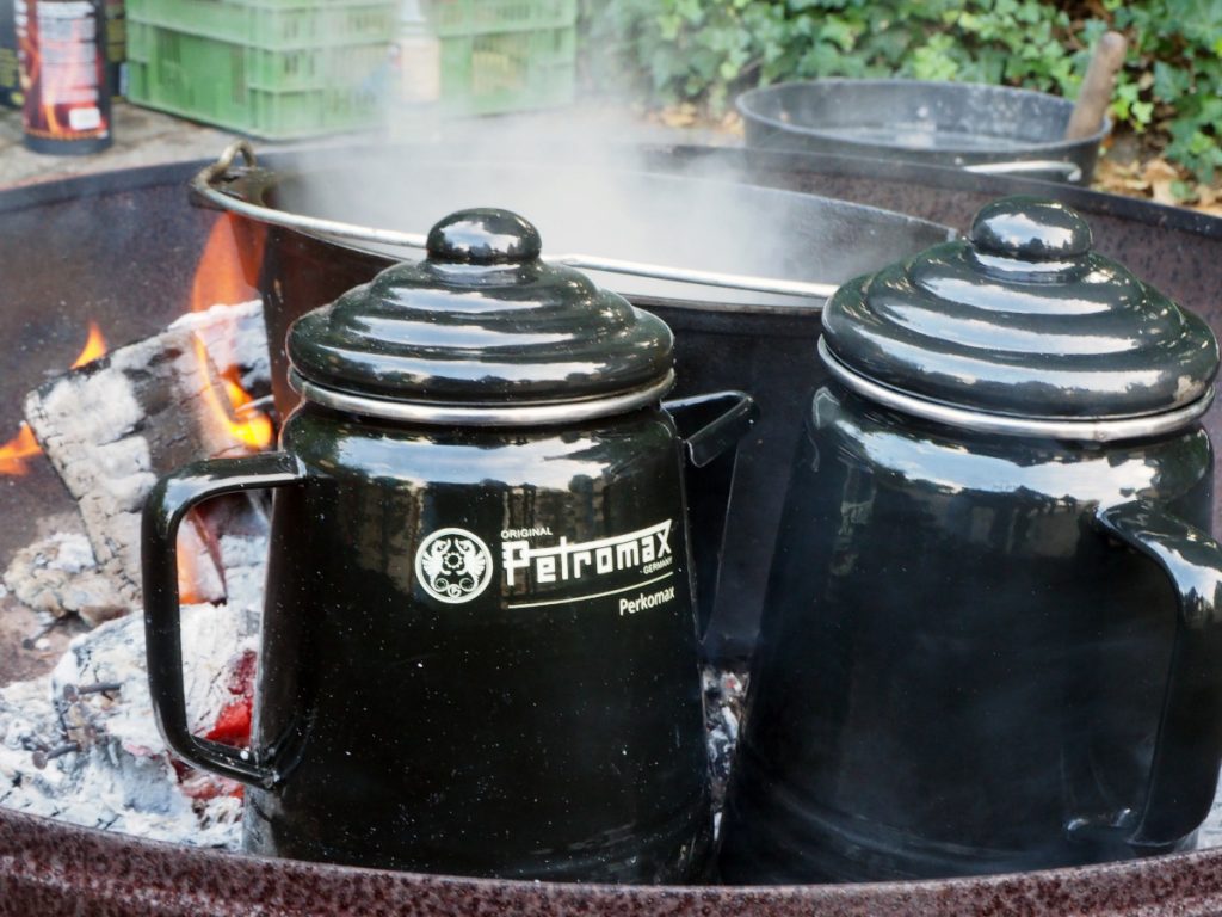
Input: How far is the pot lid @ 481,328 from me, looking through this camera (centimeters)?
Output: Around 66.5 cm.
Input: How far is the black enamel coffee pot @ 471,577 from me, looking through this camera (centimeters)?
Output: Around 66.3 cm.
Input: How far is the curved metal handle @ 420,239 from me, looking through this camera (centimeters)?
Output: Around 83.9 cm.
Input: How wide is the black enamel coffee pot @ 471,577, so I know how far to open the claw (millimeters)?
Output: Around 211 mm.
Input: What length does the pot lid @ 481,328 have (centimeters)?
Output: Around 12.0 cm.
